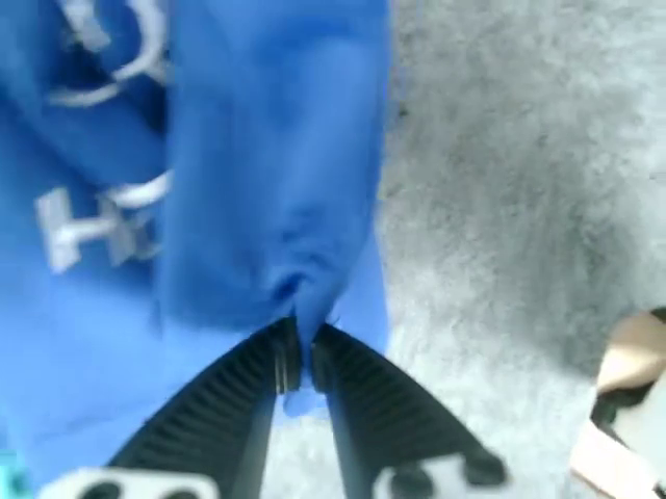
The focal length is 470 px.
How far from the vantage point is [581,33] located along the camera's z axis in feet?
0.421

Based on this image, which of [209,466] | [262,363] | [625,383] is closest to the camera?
[209,466]

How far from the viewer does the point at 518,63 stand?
0.425 feet

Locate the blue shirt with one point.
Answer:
(271, 157)

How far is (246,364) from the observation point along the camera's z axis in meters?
0.112

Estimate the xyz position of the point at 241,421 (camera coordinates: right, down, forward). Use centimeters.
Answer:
(-1.6, 3.5, 9.3)

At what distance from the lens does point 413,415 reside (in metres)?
0.093

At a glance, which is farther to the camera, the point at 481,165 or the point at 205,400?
the point at 481,165

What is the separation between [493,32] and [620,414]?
12.7cm

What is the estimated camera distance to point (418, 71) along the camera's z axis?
4.94 inches

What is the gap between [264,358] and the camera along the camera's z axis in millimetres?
115

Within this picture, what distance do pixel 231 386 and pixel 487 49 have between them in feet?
0.349

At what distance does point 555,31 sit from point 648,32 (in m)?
0.029

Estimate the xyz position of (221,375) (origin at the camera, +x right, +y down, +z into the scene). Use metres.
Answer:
(-0.023, 0.029, 0.106)

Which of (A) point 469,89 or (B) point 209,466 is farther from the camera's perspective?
(A) point 469,89

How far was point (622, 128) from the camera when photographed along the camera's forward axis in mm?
145

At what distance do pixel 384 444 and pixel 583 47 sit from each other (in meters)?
0.117

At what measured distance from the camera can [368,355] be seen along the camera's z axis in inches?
4.55
